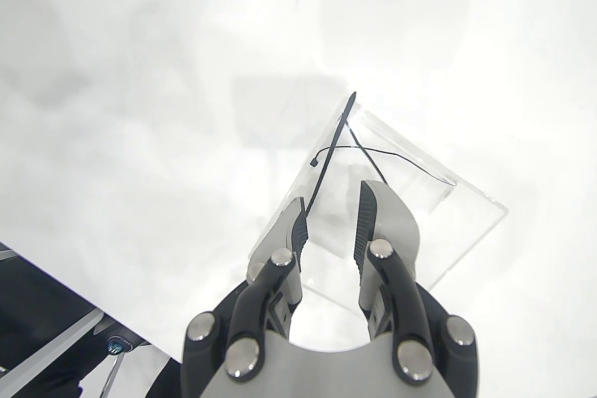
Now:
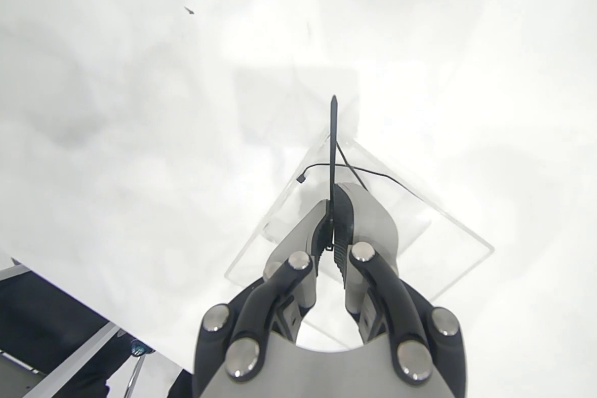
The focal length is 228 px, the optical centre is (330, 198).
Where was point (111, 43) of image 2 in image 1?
[97, 1]
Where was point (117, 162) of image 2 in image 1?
[97, 127]
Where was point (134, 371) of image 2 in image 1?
[112, 372]
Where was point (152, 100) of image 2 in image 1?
[136, 61]
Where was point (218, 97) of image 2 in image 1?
[205, 61]
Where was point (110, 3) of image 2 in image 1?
out of view
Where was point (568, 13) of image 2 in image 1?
out of view
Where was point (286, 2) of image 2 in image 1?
out of view
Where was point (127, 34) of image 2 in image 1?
out of view
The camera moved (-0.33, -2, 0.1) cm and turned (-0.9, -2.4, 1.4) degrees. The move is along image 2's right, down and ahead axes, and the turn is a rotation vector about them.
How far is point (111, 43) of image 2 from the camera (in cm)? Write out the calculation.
In image 1: (97, 1)
Lens distortion: small
With the camera's turn undone = (97, 1) rotated by (0.9, 2.4, -1.4) degrees = (108, 8)
Shift in y = 8 - 43 = -35 px
Pixels from centre = 8 - 198 = -190 px
Depth = (focal length * move down - pixels from centre * move ahead) / shift = (228 * (-2) - (-190) * 0.1) / (-35) = (-456 - (-19)) / (-35) = -437 / (-35) = 12.5 cm
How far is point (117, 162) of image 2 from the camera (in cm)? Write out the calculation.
In image 1: (97, 127)
Lens distortion: small
With the camera's turn undone = (97, 127) rotated by (0.9, 2.4, -1.4) degrees = (113, 131)
Shift in y = 131 - 162 = -31 px
Pixels from centre = 131 - 198 = -67 px
Depth = (focal length * move down - pixels from centre * move ahead) / shift = (228 * (-2) - (-67) * 0.1) / (-31) = (-456 - (-6.7)) / (-31) = -449.3 / (-31) = 14.5 cm
